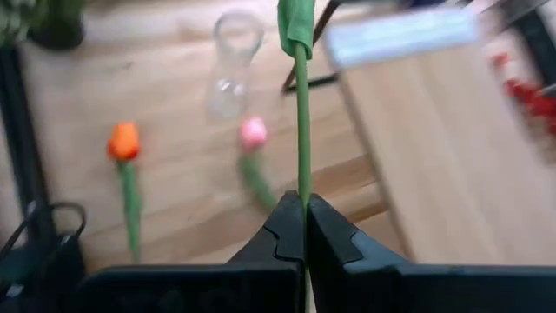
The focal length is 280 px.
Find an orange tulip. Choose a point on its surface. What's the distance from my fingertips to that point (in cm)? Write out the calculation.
Where the fingertips would meet: at (305, 208), depth ≈ 11.0 cm
Orange tulip: at (124, 148), depth ≈ 32.5 cm
Ahead = object depth - fingertip depth = 32.5 - 11.0 = 21.5 cm
Right of the fingertips ≈ -19.0 cm
Down from the fingertips ≈ -3.1 cm
Total distance = √(ahead² + right² + down²) = √(21.5² + (-19.0)² + (-3.1)²) = 28.9 cm
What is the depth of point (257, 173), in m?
0.380
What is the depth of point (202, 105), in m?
0.382
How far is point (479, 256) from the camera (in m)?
0.265
